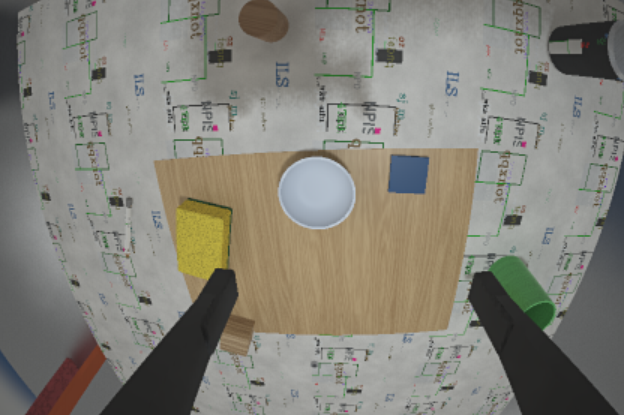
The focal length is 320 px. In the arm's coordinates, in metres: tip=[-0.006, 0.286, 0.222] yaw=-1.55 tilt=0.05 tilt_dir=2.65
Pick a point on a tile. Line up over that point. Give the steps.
Tile: pixel (408, 174)
Spot straight below the gripper: (349, 144)
Gap right in the picture ≈ 0.073 m
Gap up in the picture ≈ -0.033 m
Picture right, in the arm's axes = (cos(yaw), sin(yaw)) = (cos(-1.55), sin(-1.55)) = (0.021, -1.000)
Picture up, in the arm's axes = (-sin(yaw), cos(yaw)) = (1.000, 0.021)
Move = gap right × picture right + gap up × picture up = 0.073 × (0.021, -1.000) + (-0.033) × (1.000, 0.021) = (-0.031, -0.074) m
Goal = tip + move = (-0.006, 0.286) + (-0.031, -0.074) = (-0.037, 0.212) m
Distance to move = √((-0.031)² + (-0.074)²) = 0.080 m
Lined up already (within 0.02 m)? 0.080 ≥ 0.02, so no
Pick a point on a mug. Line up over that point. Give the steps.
Mug: pixel (524, 289)
Spot straight below the gripper: (349, 144)
Gap right in the picture ≈ 0.238 m
Gap up in the picture ≈ -0.160 m
Picture right, in the arm's axes = (cos(yaw), sin(yaw)) = (cos(-1.55), sin(-1.55)) = (0.021, -1.000)
Picture up, in the arm's axes = (-sin(yaw), cos(yaw)) = (1.000, 0.021)
Move = gap right × picture right + gap up × picture up = 0.238 × (0.021, -1.000) + (-0.160) × (1.000, 0.021) = (-0.155, -0.241) m
Goal = tip + move = (-0.006, 0.286) + (-0.155, -0.241) = (-0.161, 0.045) m
Distance to move = √((-0.155)² + (-0.241)²) = 0.287 m
Lined up already (within 0.02 m)? 0.287 ≥ 0.02, so no
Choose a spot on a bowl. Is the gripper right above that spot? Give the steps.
Bowl: pixel (317, 192)
Spot straight below the gripper: (349, 144)
Gap right in the picture ≈ -0.038 m
Gap up in the picture ≈ -0.060 m
Picture right, in the arm's axes = (cos(yaw), sin(yaw)) = (cos(-1.55), sin(-1.55)) = (0.021, -1.000)
Picture up, in the arm's axes = (-sin(yaw), cos(yaw)) = (1.000, 0.021)
Move = gap right × picture right + gap up × picture up = -0.038 × (0.021, -1.000) + (-0.060) × (1.000, 0.021) = (-0.061, 0.037) m
Goal = tip + move = (-0.006, 0.286) + (-0.061, 0.037) = (-0.067, 0.323) m
Distance to move = √((-0.061)² + 0.037²) = 0.071 m
Lined up (within 0.02 m)? 0.071 ≥ 0.02, so no
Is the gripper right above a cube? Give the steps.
Cube: pixel (237, 334)
Spot straight below the gripper: (349, 144)
Gap right in the picture ≈ -0.163 m
Gap up in the picture ≈ -0.288 m
Picture right, in the arm's axes = (cos(yaw), sin(yaw)) = (cos(-1.55), sin(-1.55)) = (0.021, -1.000)
Picture up, in the arm's axes = (-sin(yaw), cos(yaw)) = (1.000, 0.021)
Move = gap right × picture right + gap up × picture up = -0.163 × (0.021, -1.000) + (-0.288) × (1.000, 0.021) = (-0.291, 0.157) m
Goal = tip + move = (-0.006, 0.286) + (-0.291, 0.157) = (-0.297, 0.443) m
Distance to move = √((-0.291)² + 0.157²) = 0.331 m
Lined up (within 0.02 m)? 0.331 ≥ 0.02, so no
